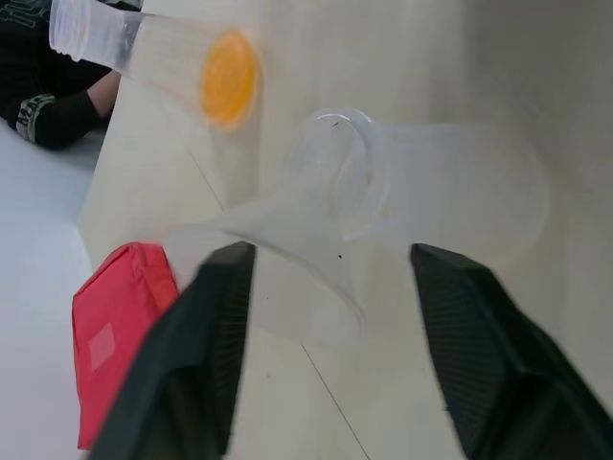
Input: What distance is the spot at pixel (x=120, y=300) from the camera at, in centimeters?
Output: 47.6 cm
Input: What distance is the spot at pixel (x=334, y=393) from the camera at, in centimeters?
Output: 27.8 cm
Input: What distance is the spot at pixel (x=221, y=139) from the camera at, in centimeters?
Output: 41.6 cm
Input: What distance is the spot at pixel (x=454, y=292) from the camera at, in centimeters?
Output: 7.6 cm
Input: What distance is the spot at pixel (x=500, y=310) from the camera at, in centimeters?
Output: 6.6 cm
